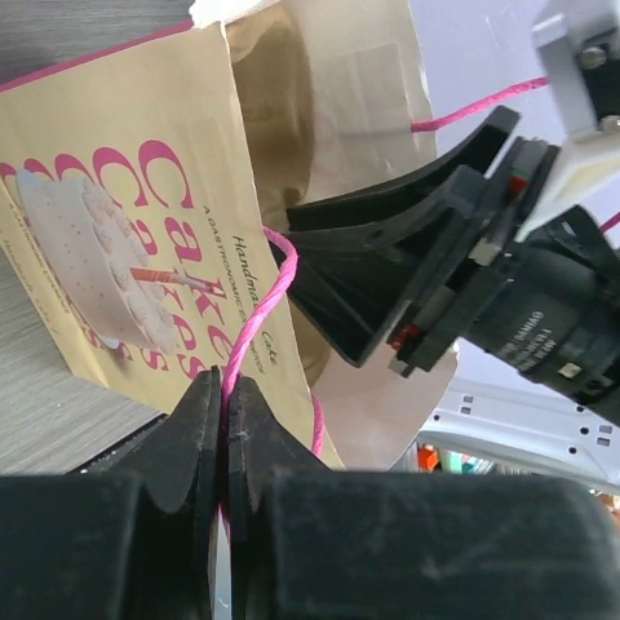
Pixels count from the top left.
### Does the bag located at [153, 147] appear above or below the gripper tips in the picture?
Above

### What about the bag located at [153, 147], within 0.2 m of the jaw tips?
Yep

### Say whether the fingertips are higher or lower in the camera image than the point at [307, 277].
Lower

